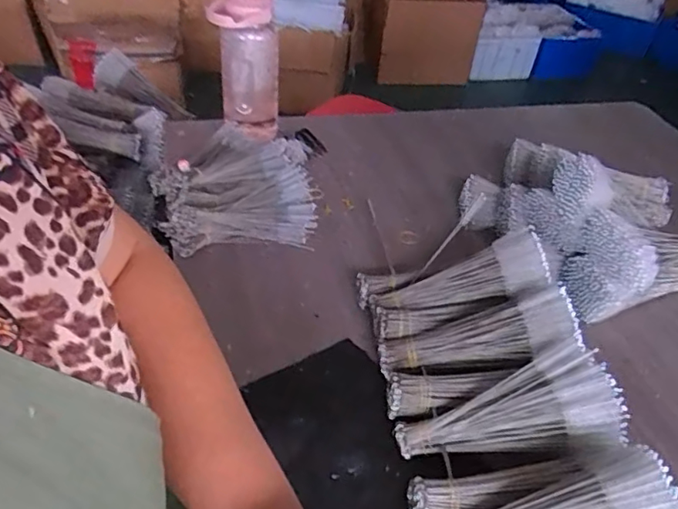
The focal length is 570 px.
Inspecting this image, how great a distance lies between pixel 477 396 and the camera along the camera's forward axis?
0.65m

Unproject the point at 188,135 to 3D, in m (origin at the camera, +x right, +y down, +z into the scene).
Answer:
(-0.311, -0.246, 1.178)

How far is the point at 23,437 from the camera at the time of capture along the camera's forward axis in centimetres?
17.0

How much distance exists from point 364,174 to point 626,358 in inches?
22.49

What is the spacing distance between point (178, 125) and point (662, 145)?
109.3cm

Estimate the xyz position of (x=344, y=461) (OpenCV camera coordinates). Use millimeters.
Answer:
(6, 237, 642)

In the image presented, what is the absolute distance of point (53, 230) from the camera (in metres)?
0.21

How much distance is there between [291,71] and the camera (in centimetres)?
255.9

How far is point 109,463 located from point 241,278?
2.190 feet

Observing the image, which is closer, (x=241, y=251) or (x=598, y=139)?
(x=241, y=251)

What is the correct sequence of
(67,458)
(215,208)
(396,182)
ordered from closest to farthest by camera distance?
(67,458) < (215,208) < (396,182)

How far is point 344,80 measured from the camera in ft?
8.46

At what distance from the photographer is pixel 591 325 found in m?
0.84

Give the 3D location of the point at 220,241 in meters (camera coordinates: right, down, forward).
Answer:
(-0.189, -0.020, 0.907)

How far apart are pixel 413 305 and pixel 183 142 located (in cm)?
64.9

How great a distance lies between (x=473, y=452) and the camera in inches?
24.39

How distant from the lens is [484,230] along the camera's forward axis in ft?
3.29

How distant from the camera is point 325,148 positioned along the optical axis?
3.819ft

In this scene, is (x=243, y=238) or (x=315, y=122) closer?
(x=243, y=238)

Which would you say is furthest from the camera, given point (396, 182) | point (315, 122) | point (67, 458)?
point (315, 122)

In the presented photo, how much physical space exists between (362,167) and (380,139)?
111mm

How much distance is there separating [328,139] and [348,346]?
0.55 m
